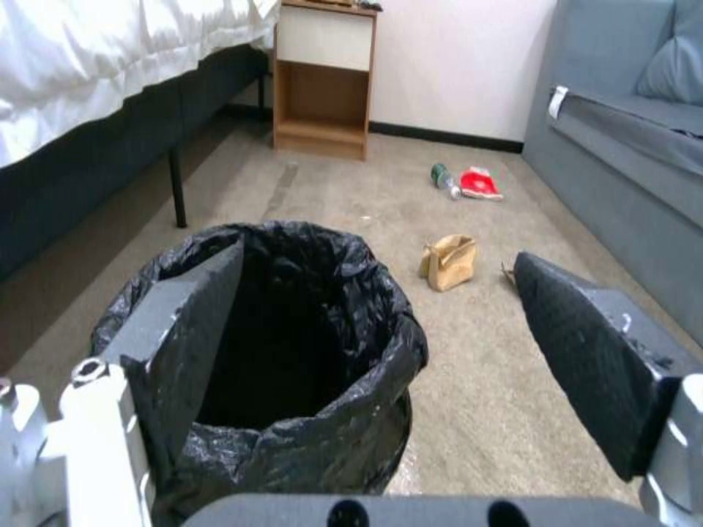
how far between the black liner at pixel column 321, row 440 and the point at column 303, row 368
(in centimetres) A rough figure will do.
Roughly 23 centimetres
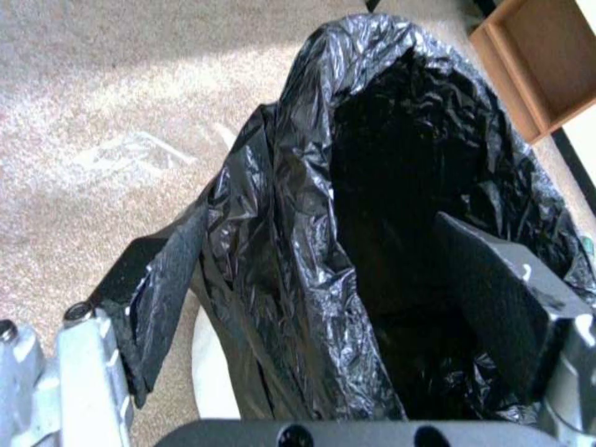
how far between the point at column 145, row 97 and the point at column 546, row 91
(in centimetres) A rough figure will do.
Roughly 158 centimetres
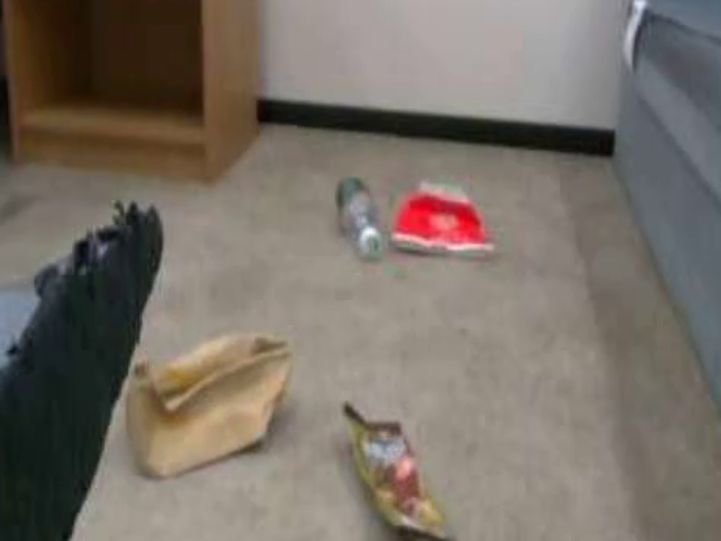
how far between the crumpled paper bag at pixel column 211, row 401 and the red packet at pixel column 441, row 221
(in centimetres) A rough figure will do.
Roughly 55 centimetres
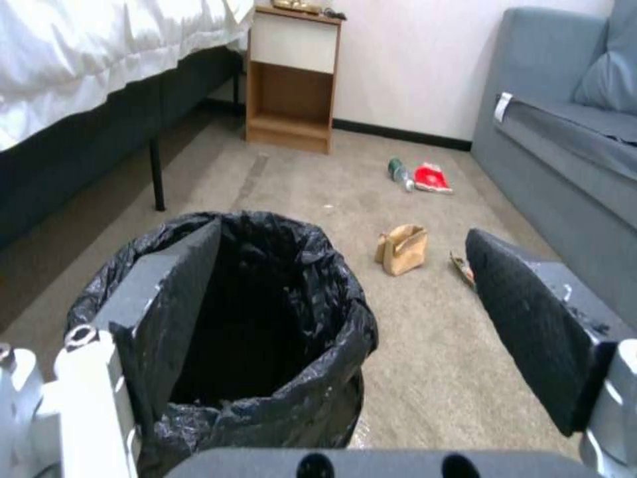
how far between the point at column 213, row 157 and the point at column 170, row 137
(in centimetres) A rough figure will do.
Roughly 26 centimetres
